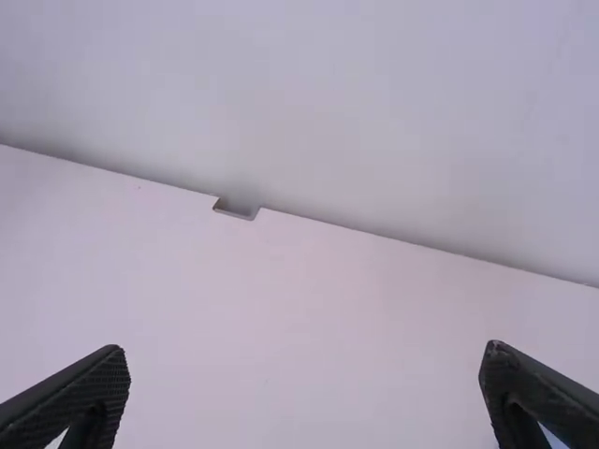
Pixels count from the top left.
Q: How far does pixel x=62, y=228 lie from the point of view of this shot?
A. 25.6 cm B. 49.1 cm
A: B.
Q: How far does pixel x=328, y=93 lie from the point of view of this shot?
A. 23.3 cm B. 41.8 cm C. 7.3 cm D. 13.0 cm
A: B.
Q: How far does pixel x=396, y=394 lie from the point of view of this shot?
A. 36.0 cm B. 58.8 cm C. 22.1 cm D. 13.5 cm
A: A.
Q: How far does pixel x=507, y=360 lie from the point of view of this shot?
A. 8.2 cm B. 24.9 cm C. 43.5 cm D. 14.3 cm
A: A.
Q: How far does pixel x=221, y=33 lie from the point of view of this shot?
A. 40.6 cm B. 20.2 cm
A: A.
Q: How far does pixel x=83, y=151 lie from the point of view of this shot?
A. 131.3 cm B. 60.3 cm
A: B.
